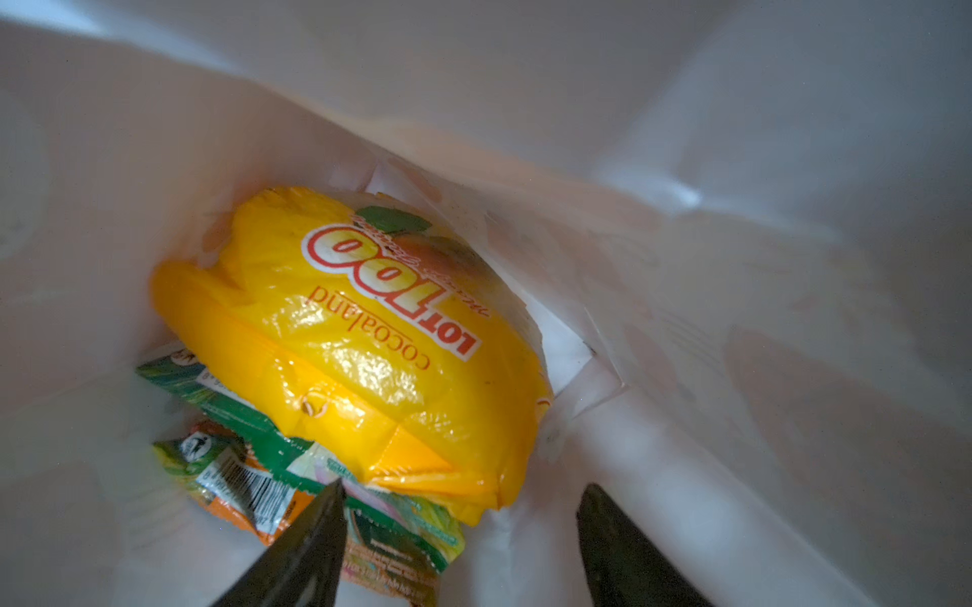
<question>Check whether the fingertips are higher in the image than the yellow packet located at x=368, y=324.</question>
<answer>No</answer>
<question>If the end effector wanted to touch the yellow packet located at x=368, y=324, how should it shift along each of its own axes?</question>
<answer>25 mm left, 41 mm up, 19 mm forward</answer>
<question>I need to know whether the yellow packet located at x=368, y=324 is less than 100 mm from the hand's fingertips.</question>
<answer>Yes</answer>
